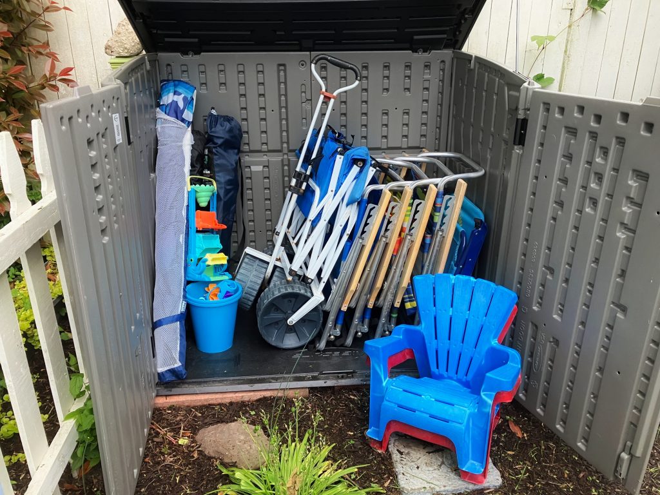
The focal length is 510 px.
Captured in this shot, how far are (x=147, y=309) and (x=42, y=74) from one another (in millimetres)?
2313

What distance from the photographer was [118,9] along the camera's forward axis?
3.62 metres

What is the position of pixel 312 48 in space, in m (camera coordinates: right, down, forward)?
(-0.11, -1.22, 3.11)

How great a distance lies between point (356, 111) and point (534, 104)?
128 centimetres

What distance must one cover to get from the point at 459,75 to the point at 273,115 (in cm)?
119

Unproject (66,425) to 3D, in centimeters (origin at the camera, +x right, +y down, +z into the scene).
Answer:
(-90, 60, 173)

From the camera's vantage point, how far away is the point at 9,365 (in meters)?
1.35

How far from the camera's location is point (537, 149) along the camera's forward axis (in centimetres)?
229

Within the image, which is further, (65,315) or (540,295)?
(65,315)

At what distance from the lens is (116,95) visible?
6.31 ft

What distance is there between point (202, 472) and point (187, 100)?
76.8 inches

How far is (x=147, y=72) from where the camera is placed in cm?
269

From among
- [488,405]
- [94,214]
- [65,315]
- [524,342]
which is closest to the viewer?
[94,214]

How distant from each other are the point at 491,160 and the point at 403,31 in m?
0.98

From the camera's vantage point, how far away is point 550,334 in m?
2.28

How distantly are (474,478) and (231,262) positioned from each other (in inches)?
81.6

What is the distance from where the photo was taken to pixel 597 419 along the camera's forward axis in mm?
2062

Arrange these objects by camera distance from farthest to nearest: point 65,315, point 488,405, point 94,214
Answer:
1. point 65,315
2. point 488,405
3. point 94,214

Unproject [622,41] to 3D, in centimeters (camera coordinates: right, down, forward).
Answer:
(237, -167, 413)

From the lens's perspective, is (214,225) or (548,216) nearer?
(548,216)

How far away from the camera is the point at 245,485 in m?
1.89

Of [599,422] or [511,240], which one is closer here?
[599,422]

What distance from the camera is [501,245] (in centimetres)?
260
